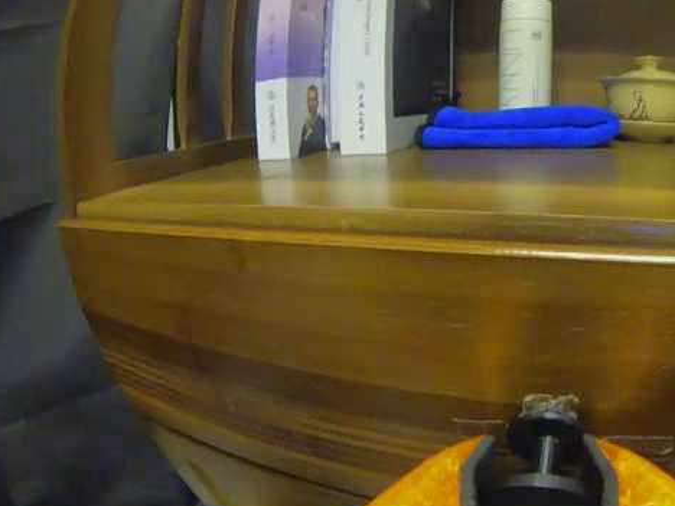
Q: depth from camera for the point at 493,290
Answer in m.
A: 0.125
Q: i need the depth for the blue cloth at 519,127
Answer in m.
A: 0.284
Q: Could you figure out which of the point at 505,394 and the point at 218,405 is farther away?
A: point at 218,405
